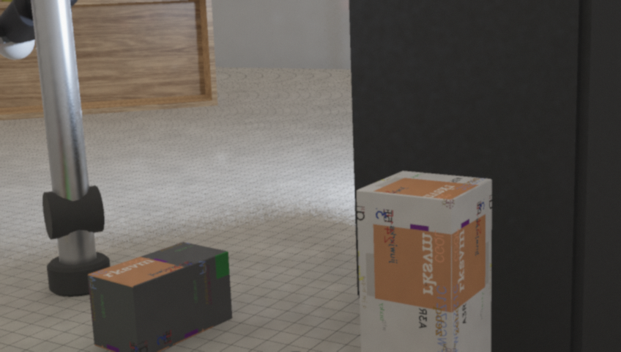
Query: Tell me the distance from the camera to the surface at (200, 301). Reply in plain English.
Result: Estimated at 881mm.
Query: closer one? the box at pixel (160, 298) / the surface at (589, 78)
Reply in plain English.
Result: The closer one is the surface at (589, 78).
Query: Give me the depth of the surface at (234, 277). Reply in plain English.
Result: 1055mm.
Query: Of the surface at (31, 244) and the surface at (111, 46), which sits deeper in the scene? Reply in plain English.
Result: The surface at (111, 46) lies farther out.
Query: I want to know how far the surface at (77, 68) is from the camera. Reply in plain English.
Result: 2710mm.
